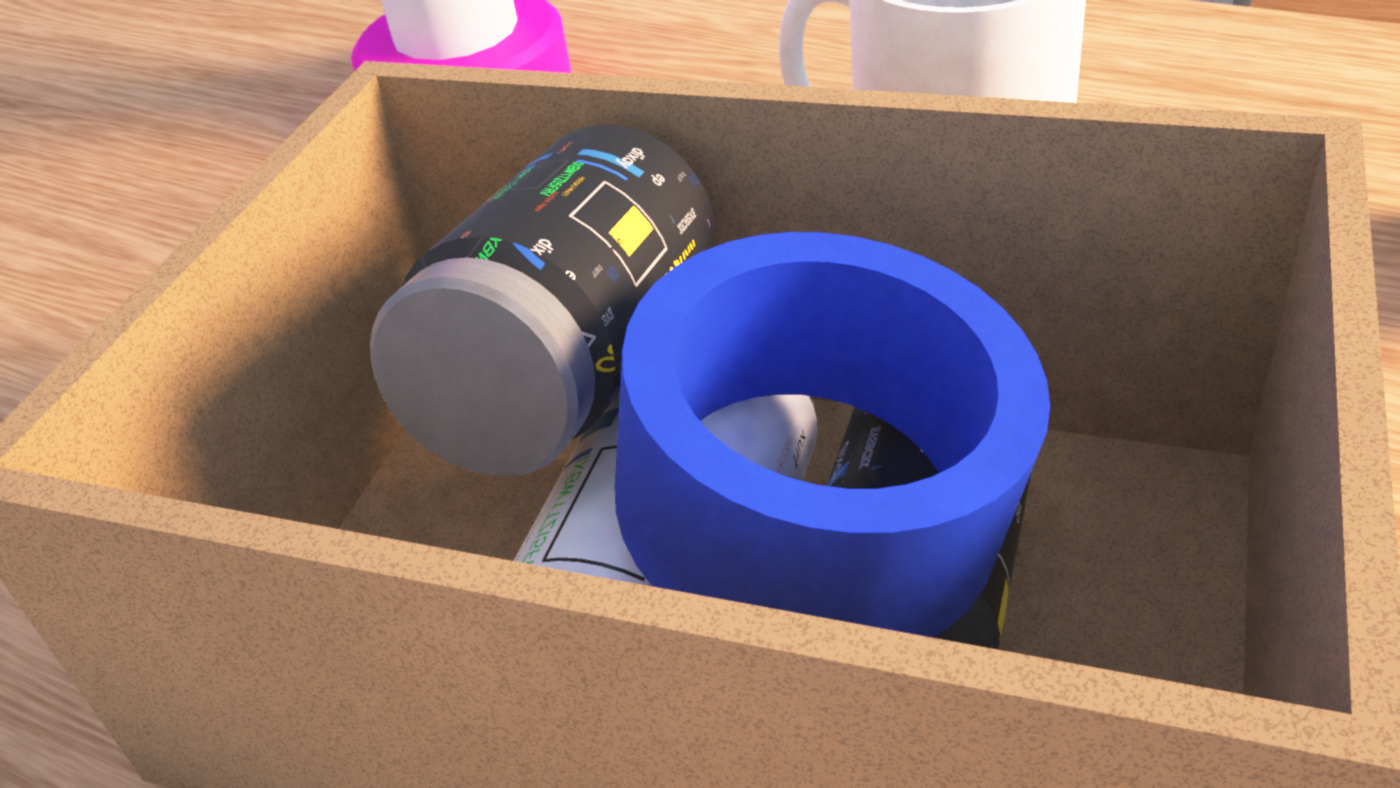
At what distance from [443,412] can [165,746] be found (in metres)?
0.121

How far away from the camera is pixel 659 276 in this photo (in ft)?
1.174

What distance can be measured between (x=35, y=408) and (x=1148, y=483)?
0.317m

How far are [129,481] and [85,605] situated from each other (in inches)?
1.60

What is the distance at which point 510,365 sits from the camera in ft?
1.040

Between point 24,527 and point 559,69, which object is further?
point 559,69

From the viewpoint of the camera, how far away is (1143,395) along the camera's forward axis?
412 millimetres

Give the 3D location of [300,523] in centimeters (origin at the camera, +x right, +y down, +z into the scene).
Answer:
(-8.3, 2.7, 27.2)

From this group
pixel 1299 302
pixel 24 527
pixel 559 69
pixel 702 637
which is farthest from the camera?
pixel 559 69

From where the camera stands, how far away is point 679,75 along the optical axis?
65.3cm

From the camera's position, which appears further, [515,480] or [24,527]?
[515,480]

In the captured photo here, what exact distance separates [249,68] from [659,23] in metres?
0.225

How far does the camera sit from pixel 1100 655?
365 mm

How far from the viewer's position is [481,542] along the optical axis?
424 millimetres

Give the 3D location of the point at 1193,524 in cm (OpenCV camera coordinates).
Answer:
(15.0, 4.0, 39.7)

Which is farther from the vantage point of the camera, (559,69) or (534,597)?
(559,69)

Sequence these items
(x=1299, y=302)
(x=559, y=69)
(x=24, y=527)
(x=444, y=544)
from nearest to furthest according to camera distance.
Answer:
1. (x=24, y=527)
2. (x=1299, y=302)
3. (x=444, y=544)
4. (x=559, y=69)

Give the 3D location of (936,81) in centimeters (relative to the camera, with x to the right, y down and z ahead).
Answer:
(8.3, -10.9, 45.6)

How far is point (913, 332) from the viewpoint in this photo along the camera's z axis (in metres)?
0.336

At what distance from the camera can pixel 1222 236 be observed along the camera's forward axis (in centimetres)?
36.7

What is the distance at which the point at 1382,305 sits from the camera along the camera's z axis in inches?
18.37

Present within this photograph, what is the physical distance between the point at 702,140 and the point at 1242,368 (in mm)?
177

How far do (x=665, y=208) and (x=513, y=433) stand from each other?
0.084 metres
